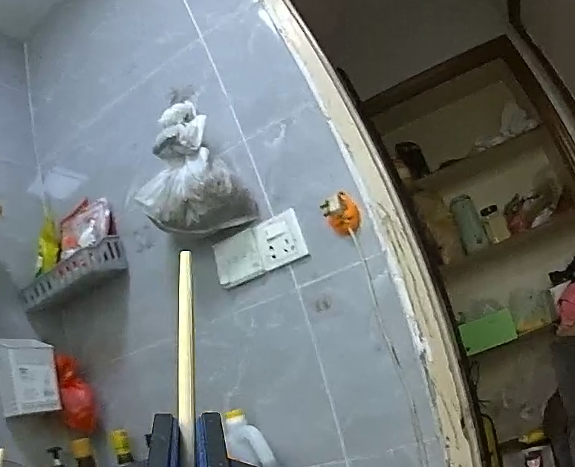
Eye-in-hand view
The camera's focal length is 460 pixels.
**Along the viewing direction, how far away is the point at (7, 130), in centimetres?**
107.1 cm

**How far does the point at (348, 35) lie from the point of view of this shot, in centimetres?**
187.5 cm

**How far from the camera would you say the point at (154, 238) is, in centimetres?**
90.1 cm

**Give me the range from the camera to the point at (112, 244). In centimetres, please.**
89.8 cm

